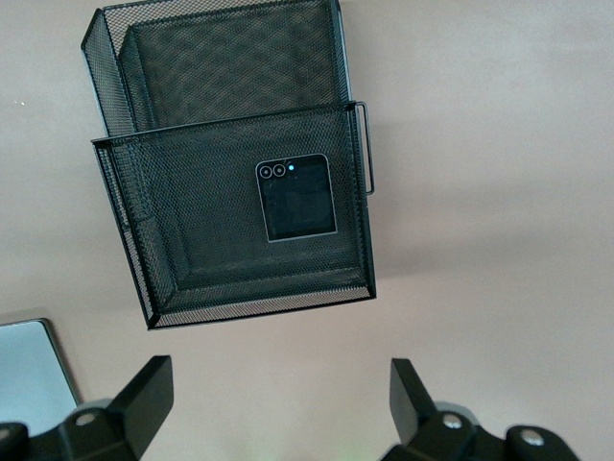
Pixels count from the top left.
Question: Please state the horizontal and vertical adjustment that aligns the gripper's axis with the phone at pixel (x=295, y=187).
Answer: Left 0.1 cm; up 7.9 cm

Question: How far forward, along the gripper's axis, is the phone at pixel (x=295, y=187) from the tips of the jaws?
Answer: About 21.2 cm

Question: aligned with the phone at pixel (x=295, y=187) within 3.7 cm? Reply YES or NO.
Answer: NO

